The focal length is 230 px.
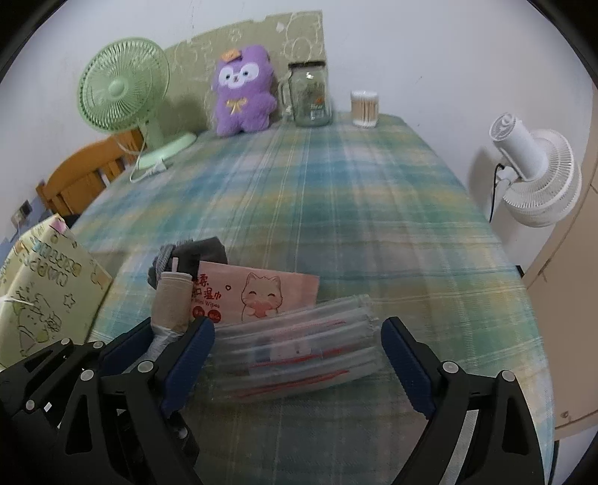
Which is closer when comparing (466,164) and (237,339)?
(237,339)

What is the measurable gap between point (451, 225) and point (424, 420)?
0.171 m

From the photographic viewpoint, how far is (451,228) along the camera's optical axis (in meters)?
0.180

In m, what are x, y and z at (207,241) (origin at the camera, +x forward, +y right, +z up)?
(0.160, -0.066, 0.011)

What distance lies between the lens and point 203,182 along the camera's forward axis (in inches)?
11.54

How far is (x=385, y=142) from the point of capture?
32.2cm

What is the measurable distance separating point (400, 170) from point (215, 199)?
0.762 feet

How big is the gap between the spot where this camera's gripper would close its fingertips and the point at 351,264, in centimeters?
6.3

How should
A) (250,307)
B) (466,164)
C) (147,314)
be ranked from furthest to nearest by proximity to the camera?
(466,164)
(147,314)
(250,307)

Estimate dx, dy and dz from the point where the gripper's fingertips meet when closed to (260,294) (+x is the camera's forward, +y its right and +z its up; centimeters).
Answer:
(0.4, -2.3, 1.4)

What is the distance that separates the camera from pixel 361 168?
265 mm

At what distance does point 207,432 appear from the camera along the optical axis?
0.098 metres

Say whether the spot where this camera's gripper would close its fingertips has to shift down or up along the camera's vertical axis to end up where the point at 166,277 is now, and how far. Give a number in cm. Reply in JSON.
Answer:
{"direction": "up", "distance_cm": 2.4}

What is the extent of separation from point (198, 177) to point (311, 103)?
0.251 metres

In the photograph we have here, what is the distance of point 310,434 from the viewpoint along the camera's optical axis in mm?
96

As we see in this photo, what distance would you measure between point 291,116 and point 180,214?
377mm

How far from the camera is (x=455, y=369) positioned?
2.45 inches

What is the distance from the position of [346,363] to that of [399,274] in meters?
0.080

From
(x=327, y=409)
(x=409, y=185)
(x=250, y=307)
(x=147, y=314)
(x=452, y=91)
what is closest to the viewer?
(x=327, y=409)

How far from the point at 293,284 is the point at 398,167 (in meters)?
0.223

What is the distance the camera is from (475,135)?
0.429m

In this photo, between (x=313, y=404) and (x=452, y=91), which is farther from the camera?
(x=452, y=91)

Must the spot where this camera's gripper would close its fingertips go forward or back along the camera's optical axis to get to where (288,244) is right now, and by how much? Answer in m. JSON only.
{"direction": "forward", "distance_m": 0.060}

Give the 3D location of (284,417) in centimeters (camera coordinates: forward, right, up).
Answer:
(10.4, -0.7, -8.8)

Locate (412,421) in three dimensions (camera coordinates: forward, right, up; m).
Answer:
(0.090, 0.063, -0.090)

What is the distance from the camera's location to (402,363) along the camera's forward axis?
83mm

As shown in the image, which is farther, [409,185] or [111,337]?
[409,185]
